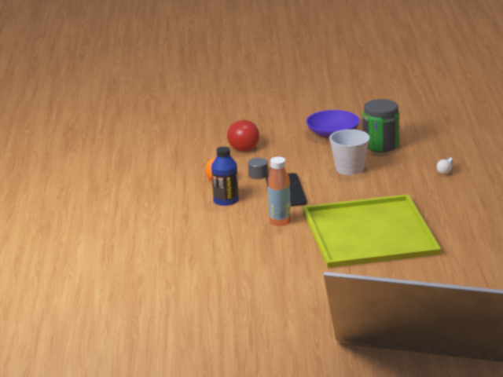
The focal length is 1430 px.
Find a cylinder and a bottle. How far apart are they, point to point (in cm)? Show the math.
Cylinder: at (258, 168), depth ≈ 323.7 cm
Bottle: at (279, 193), depth ≈ 300.9 cm
Gap across the image ≈ 7.1 cm
Depth gap = 323.7 - 300.9 = 22.8 cm
Straight-line distance = √(gap across the image² + depth gap²) = √(7.1² + 22.8²) = 23.9 cm
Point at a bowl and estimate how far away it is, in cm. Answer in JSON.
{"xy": [332, 122], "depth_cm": 349.6}
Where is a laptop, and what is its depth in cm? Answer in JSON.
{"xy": [416, 316], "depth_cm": 249.6}
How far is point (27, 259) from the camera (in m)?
2.958
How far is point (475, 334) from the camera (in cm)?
249.8
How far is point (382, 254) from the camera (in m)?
2.888
